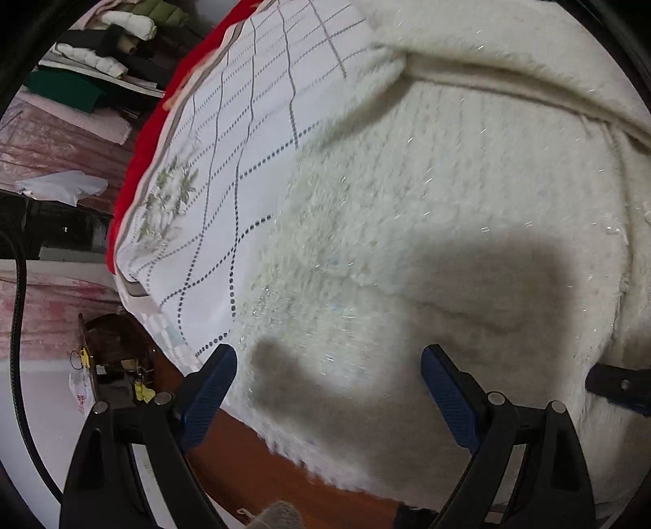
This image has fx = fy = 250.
the depth at the surface at (197, 125), in centimetres? Spell it out.
Answer: Thirty-one centimetres
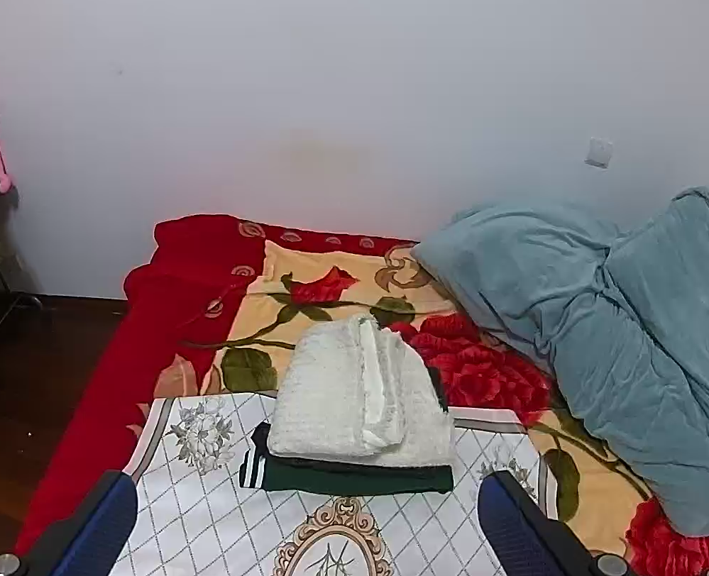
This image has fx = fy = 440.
the depth at the surface at (107, 209), in centimetres? Spell it out.
Answer: One hundred forty-eight centimetres
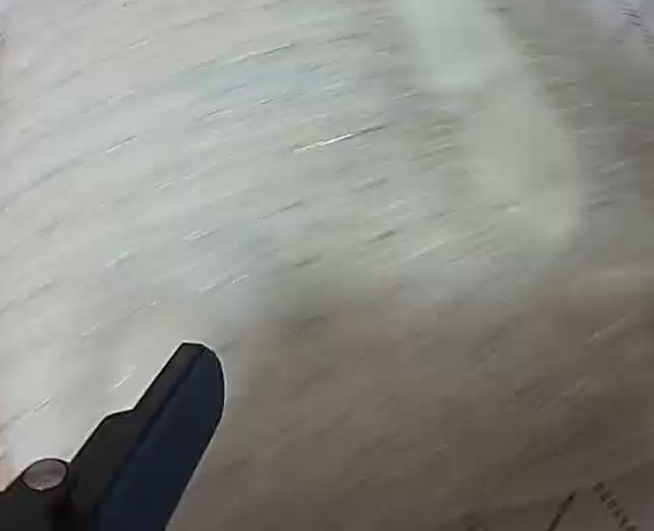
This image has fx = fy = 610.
the depth at the surface at (646, 478), in centimetres? Spell it out.
Answer: Twenty-seven centimetres
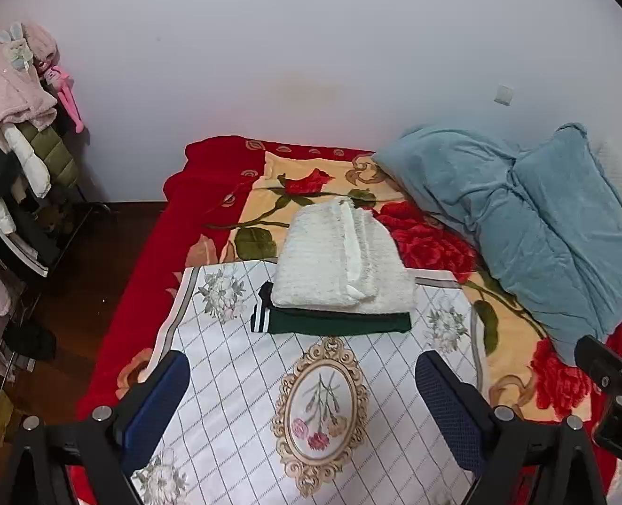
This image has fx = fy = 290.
the depth at the surface at (128, 263), in centimetres? Spell it out.
Answer: One hundred forty-three centimetres
